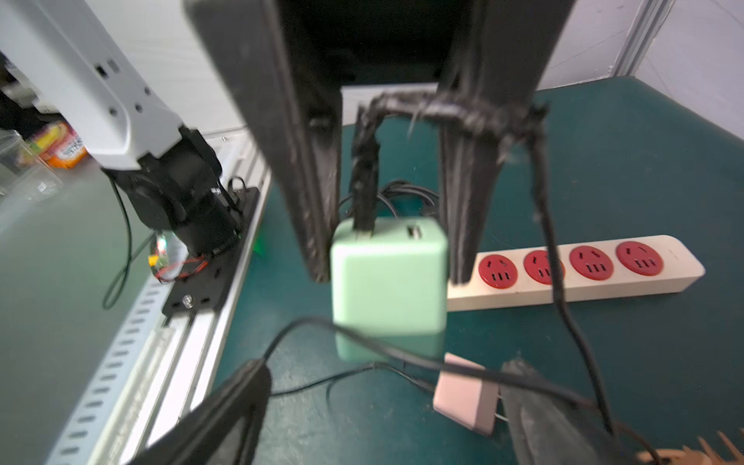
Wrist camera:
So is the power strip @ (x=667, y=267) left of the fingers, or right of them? right
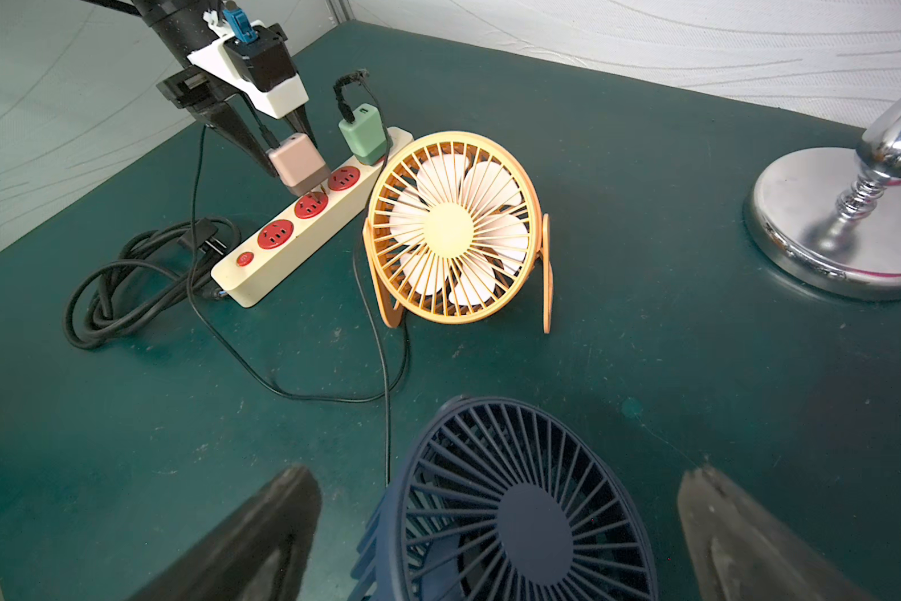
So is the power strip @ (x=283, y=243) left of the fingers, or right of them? left
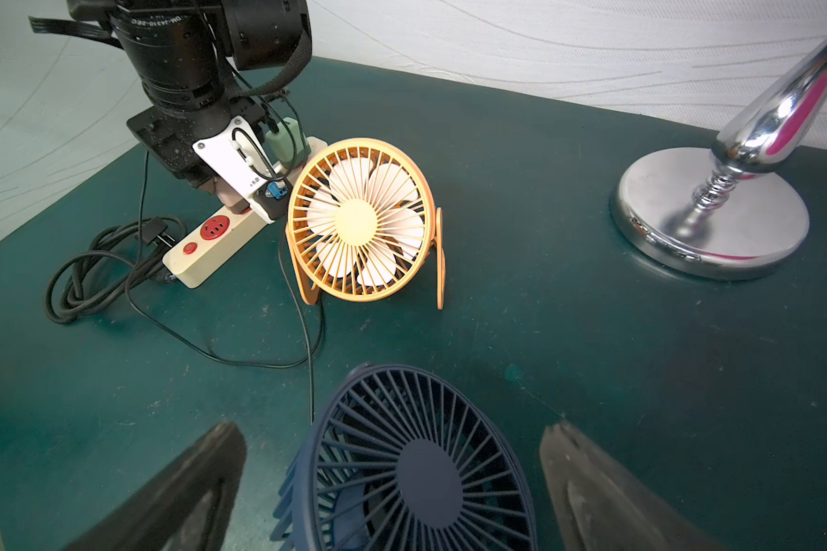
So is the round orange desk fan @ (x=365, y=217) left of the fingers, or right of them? left
